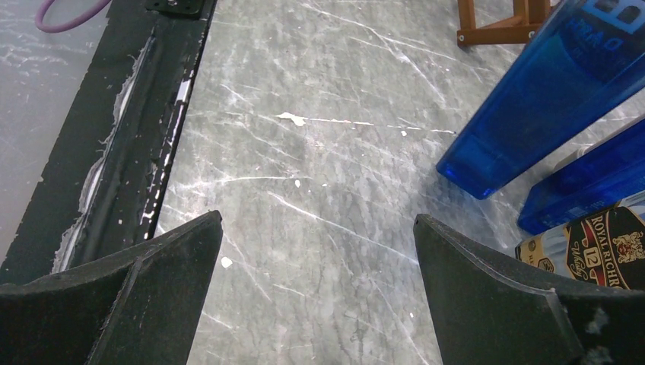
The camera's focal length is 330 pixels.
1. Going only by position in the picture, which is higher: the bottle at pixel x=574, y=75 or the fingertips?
The bottle at pixel x=574, y=75.
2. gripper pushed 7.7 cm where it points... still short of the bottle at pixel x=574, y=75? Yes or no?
Yes.
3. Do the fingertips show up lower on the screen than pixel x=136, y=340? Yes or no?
No.
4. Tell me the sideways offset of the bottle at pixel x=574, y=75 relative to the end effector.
Right by 16.1 cm.
